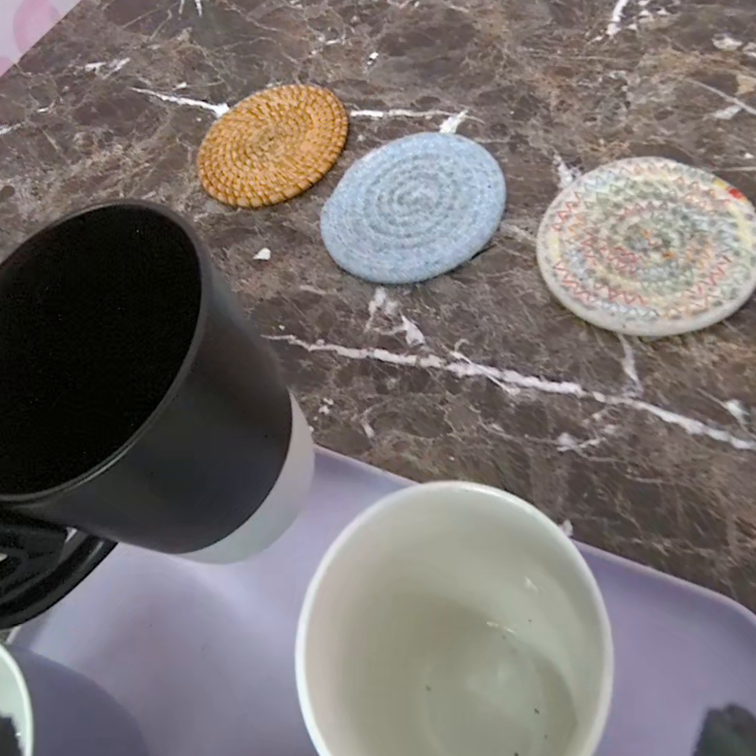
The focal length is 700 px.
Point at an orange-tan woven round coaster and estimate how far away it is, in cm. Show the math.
Position in the image: (272, 148)
Opposite edges: (208, 192), (338, 100)
Apparent span = √((338 - 208)² + (192 - 100)²) = 159 px
Physical span ≈ 10.5 cm
Depth = focal length × physical span / apparent span = 700 × 10.5 / 159 = 46.2 cm
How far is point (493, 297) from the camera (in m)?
0.36
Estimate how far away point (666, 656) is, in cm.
25.7
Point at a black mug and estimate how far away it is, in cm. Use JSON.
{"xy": [94, 336], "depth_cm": 24.4}
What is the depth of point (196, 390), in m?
0.18
